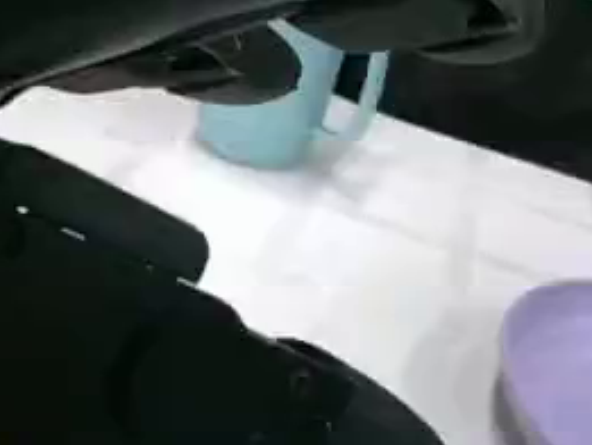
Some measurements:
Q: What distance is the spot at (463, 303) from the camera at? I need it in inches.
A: 16.6 inches
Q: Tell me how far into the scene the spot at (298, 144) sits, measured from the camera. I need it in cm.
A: 50.3 centimeters
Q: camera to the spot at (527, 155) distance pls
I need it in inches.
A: 33.8 inches
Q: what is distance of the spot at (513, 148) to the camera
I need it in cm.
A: 86.0 centimeters
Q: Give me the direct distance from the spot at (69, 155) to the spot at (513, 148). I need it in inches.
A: 20.3 inches
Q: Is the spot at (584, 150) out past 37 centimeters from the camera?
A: yes
